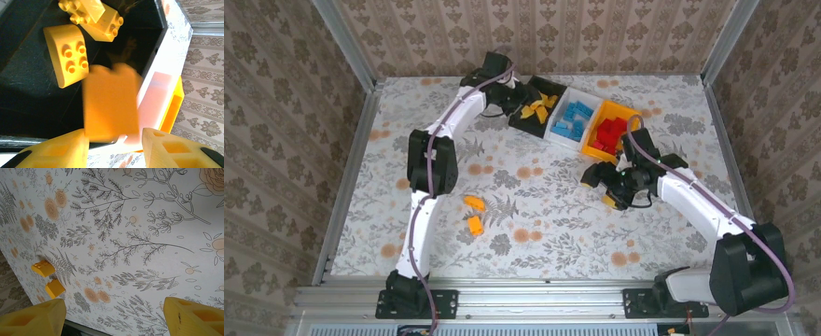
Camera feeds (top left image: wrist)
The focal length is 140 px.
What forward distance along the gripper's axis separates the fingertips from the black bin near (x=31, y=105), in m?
0.045 m along the approach axis.
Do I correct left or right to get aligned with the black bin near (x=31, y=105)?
left
